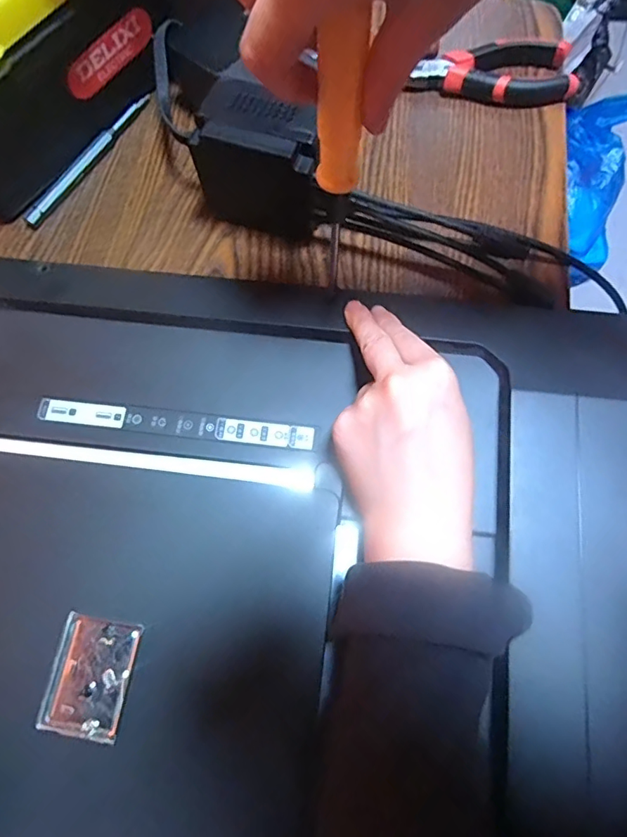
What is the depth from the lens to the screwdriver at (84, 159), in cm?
38.9
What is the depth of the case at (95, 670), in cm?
24.4
